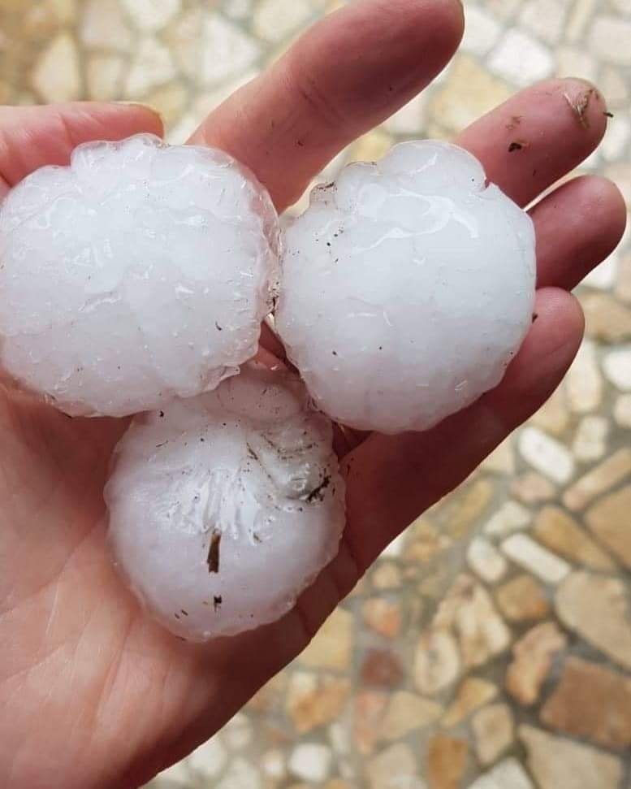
Input: how far away is the beige paving stone at (473, 622) from the camera in this shot
No need to be exact.
Output: 115 centimetres.
Input: What's the depth to the surface at (156, 14)? No need to be exact.
Output: 132 centimetres.
Input: what is distance between the surface at (495, 138) and the beige paving stone at (473, 622)
No need to be exact.
Output: 44 centimetres.
Input: How far is it from the surface at (156, 14) over to the surface at (383, 617)? No need to be exact.
Output: 60 centimetres.
Input: 60 centimetres — is the surface at (495, 138) closer than that to the camera?
Output: Nope.
